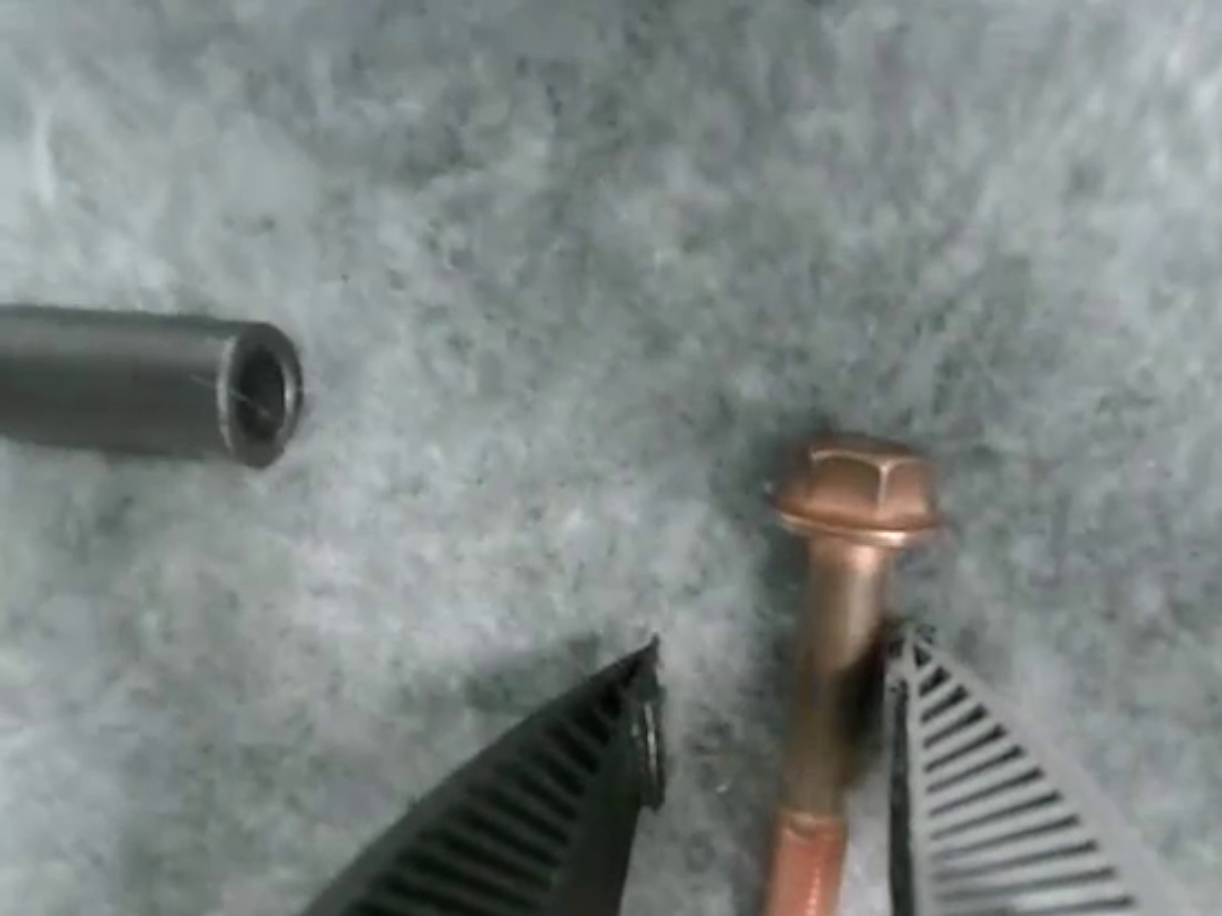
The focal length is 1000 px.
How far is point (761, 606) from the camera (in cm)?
12.6
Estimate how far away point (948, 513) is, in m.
0.121
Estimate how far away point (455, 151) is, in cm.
12.3
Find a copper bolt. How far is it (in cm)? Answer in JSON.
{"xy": [834, 664], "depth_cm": 11.8}
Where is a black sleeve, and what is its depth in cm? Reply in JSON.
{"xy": [145, 382], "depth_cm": 12.1}
